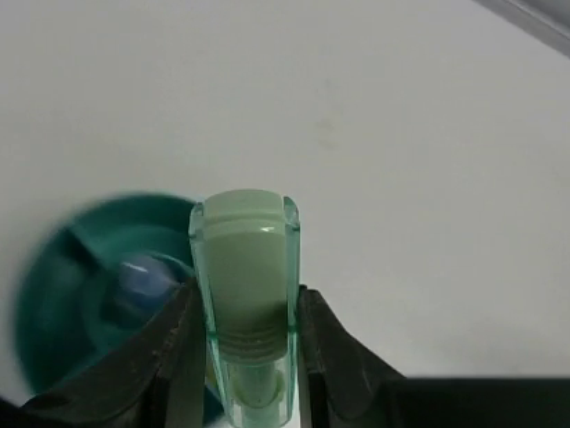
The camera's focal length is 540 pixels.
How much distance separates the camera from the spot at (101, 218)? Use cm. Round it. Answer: roughly 32 centimeters
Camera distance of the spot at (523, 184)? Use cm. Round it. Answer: roughly 51 centimeters
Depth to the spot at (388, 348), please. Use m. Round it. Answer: roughly 0.43 meters
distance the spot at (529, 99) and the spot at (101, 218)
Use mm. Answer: roughly 428 millimeters
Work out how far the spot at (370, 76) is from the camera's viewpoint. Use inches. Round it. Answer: roughly 20 inches
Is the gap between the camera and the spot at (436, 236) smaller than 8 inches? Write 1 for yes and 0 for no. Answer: 0
